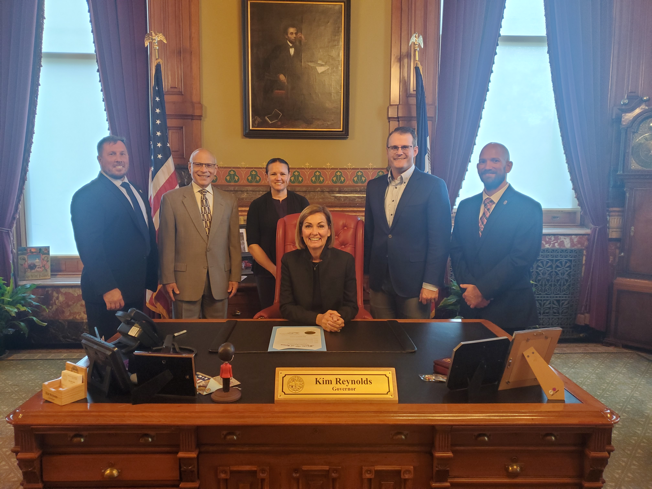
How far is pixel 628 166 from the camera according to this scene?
13.9 ft

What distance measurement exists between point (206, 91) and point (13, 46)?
5.92ft

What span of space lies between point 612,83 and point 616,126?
17.9 inches

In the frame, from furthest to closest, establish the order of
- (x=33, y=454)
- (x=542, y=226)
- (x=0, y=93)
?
(x=0, y=93) > (x=542, y=226) > (x=33, y=454)

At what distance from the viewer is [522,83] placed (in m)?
4.86

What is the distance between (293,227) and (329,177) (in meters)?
1.80

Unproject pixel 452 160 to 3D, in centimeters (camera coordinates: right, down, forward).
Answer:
(132, -89, 456)

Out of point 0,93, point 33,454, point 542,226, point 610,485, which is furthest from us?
point 0,93

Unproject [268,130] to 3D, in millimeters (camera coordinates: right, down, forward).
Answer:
(-591, -1162, 4441)

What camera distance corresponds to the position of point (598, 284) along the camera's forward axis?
452 cm

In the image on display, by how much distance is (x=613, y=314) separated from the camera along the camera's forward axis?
175 inches

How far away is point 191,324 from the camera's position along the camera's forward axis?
2.22 m

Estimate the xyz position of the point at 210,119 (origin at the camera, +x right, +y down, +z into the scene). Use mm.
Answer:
(-1182, -1278, 4453)

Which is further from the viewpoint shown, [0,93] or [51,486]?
[0,93]

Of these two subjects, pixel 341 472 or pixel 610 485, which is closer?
pixel 341 472

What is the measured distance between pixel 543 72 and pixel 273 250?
377 cm

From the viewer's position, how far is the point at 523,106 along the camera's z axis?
16.0ft

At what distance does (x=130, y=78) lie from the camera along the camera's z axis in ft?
14.1

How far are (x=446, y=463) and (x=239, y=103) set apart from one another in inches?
157

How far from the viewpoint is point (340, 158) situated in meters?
4.56

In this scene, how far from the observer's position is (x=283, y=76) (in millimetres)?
4395

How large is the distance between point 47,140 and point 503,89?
4.96 meters

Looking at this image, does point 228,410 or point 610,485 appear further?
point 610,485
